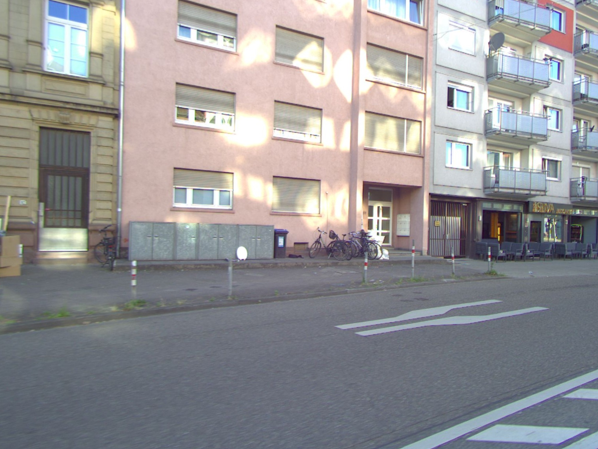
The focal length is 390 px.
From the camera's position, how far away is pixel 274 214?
15.3m

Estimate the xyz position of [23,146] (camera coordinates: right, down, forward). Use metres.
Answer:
(-8.19, -2.23, 11.65)

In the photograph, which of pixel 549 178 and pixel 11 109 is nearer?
pixel 11 109

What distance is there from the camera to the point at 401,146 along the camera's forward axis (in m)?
17.7

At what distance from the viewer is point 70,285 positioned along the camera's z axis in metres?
8.72

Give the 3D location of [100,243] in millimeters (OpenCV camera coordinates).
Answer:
(-6113, 561, 12037)

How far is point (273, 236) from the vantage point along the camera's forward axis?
14.7m

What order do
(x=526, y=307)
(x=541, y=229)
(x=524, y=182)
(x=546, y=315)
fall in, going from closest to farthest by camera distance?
(x=546, y=315) → (x=526, y=307) → (x=524, y=182) → (x=541, y=229)

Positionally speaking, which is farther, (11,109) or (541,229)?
(541,229)

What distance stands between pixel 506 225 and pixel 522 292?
1745 centimetres

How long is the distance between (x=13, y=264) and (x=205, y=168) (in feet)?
21.4

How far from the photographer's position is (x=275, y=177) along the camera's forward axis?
15.5 m

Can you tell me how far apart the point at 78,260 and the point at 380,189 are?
14.8 meters

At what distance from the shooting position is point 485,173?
785 inches

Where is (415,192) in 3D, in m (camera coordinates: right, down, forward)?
(5.59, -1.44, 18.31)

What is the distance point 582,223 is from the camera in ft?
84.2

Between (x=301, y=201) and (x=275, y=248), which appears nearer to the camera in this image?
(x=275, y=248)

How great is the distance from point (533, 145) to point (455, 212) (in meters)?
6.10

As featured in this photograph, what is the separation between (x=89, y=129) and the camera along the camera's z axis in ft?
40.9

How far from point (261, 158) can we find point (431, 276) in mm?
7564

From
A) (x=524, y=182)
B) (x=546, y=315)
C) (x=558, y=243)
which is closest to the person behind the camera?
(x=546, y=315)

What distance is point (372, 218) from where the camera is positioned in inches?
766

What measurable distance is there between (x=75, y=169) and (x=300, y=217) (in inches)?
319
